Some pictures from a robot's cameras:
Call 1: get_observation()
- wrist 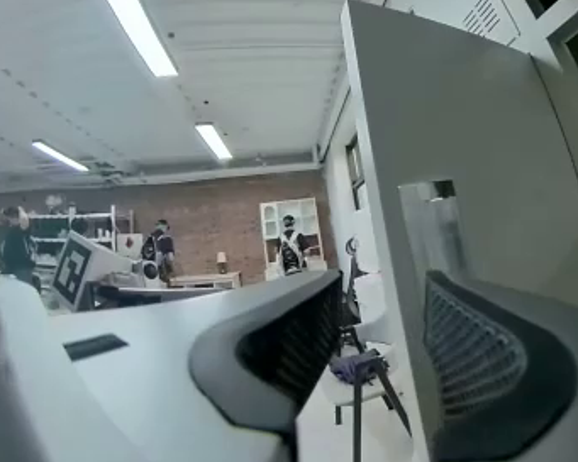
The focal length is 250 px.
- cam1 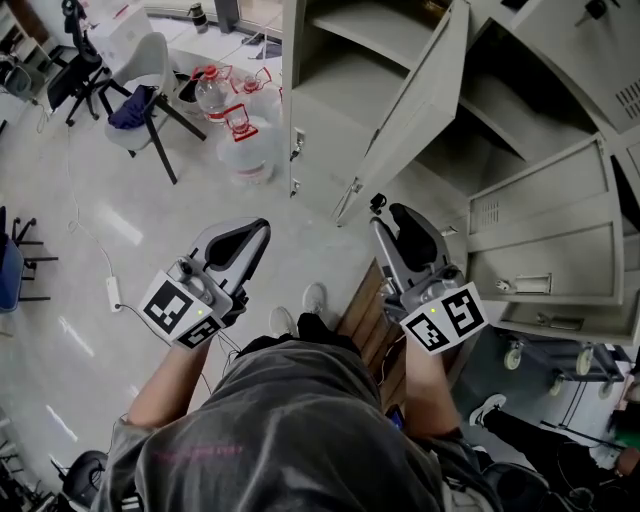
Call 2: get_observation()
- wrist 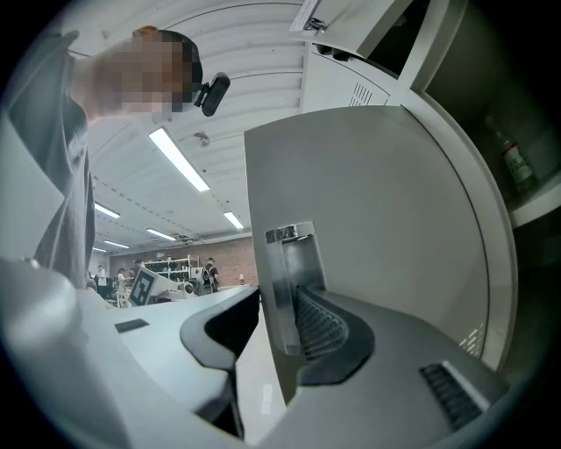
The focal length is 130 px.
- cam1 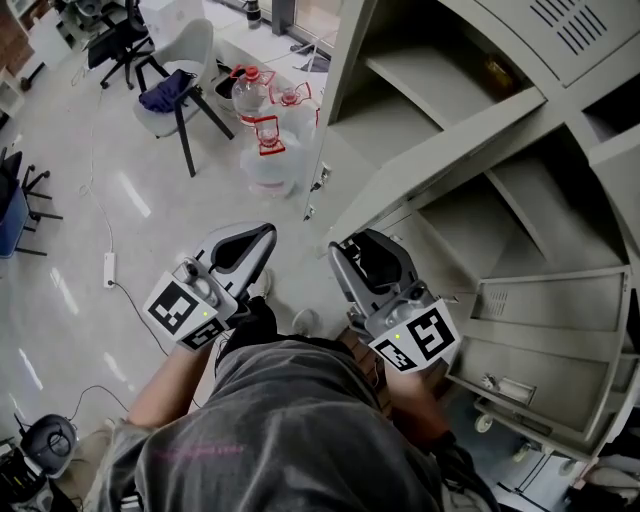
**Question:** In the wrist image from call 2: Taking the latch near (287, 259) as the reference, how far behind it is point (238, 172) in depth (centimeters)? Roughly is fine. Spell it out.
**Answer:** Two hundred nineteen centimetres.

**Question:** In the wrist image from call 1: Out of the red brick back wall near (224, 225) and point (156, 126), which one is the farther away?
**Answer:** The red brick back wall near (224, 225).

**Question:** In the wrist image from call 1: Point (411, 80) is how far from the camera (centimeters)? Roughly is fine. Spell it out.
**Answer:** Fourteen centimetres.

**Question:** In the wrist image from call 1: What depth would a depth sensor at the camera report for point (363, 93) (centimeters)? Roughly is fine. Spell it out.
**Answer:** Thirteen centimetres.

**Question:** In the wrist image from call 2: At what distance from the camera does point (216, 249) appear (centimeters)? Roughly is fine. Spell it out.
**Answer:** Four hundred seventy-seven centimetres.

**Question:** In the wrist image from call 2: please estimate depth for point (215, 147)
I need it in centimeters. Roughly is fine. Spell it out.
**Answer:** One hundred sixty-nine centimetres.

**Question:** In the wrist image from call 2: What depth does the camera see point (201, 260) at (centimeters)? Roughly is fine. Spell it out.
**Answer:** Four hundred fifty-seven centimetres.

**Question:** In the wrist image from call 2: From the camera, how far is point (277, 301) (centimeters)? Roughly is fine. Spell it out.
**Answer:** Ten centimetres.

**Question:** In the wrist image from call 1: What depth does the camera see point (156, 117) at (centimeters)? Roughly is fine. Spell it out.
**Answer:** Three hundred twenty-three centimetres.

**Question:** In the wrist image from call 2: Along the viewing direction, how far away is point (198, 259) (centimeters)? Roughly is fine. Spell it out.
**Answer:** Four hundred fifty-eight centimetres.

